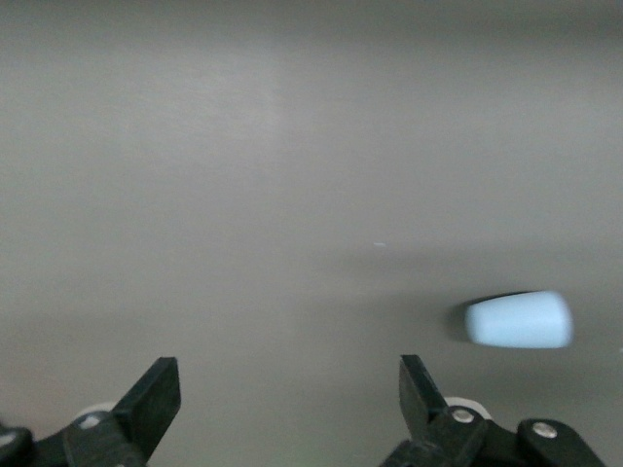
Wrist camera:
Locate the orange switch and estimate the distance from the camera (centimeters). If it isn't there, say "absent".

absent

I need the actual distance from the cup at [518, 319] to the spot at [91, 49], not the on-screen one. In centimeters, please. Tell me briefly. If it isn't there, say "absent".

Around 67.8 cm, point to point.

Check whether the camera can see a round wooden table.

Nope

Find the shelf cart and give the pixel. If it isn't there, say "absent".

absent

